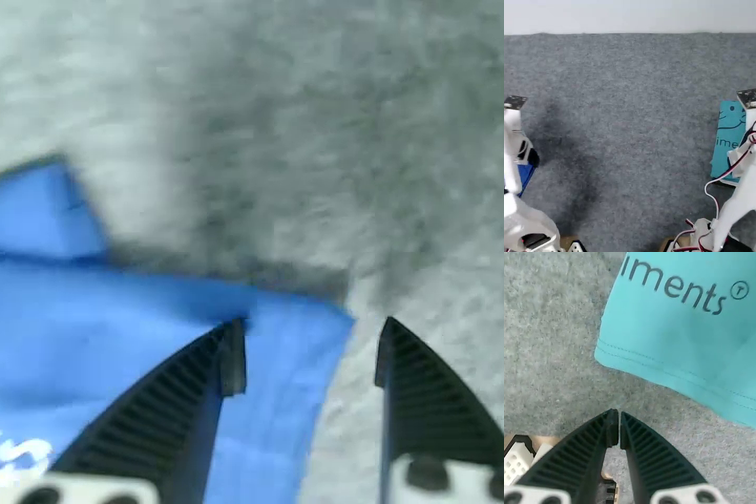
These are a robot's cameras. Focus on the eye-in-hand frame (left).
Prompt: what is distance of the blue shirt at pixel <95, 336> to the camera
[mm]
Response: 123 mm from the camera.

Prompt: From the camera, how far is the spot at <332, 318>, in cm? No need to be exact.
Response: 12 cm or so.

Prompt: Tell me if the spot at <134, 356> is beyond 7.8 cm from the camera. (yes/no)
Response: yes

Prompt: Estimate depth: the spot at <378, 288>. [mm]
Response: It's 129 mm away.

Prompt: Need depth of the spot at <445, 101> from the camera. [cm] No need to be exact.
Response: The spot at <445, 101> sits about 11 cm away.

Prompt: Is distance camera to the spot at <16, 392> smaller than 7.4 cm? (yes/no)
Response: no

